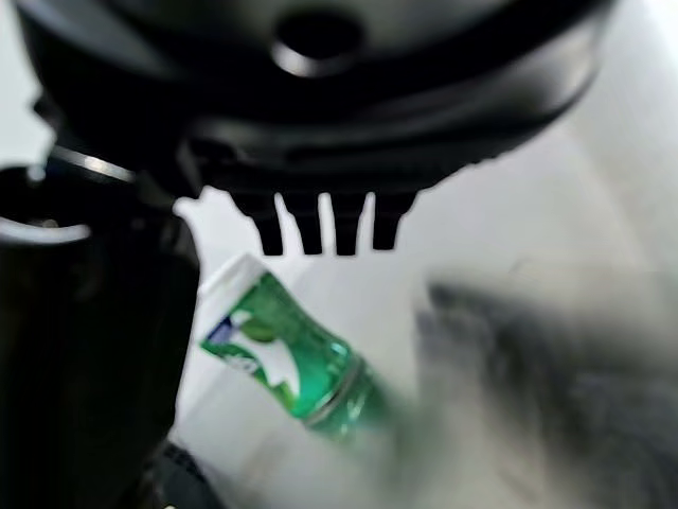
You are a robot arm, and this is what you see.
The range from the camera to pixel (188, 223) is 69 millimetres.
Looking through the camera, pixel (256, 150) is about 60 millimetres away.
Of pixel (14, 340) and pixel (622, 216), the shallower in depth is pixel (14, 340).
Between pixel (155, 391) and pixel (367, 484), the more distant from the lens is pixel (367, 484).
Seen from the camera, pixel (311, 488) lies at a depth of 160 millimetres.
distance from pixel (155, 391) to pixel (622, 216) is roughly 188 millimetres
